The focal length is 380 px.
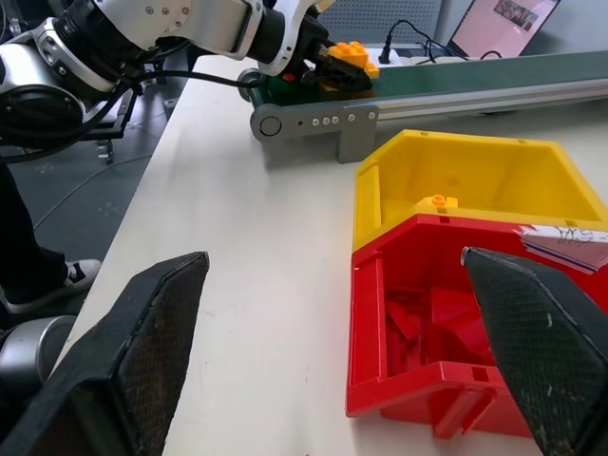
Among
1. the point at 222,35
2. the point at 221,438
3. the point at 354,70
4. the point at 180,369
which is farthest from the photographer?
the point at 354,70

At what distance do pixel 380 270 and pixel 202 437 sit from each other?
5.81 inches

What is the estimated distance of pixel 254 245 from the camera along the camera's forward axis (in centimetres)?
32.8

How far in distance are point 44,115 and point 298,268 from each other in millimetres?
236

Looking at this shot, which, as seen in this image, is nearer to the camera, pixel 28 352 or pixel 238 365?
pixel 238 365

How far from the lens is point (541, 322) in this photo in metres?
0.070

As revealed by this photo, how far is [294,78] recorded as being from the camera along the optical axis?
390 millimetres

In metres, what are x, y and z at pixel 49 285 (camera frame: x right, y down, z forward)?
(-0.755, 0.174, 1.123)

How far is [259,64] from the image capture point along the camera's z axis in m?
0.374

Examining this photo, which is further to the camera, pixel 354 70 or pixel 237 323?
pixel 354 70

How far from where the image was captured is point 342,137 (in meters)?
0.397

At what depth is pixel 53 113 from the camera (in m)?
0.295

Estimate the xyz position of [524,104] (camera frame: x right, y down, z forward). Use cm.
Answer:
(27.6, -15.2, 45.2)

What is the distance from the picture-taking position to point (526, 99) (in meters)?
0.446

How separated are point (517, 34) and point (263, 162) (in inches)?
33.47

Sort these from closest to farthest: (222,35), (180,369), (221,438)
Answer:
(180,369)
(221,438)
(222,35)

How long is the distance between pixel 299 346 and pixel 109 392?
21.0cm

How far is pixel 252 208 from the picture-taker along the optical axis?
0.365m

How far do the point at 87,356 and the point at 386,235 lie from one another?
0.216 m

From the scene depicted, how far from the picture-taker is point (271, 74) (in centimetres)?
36.3

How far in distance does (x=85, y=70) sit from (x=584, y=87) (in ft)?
1.811

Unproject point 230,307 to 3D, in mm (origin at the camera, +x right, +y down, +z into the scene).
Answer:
(-51, 59, 279)

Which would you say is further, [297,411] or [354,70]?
[354,70]
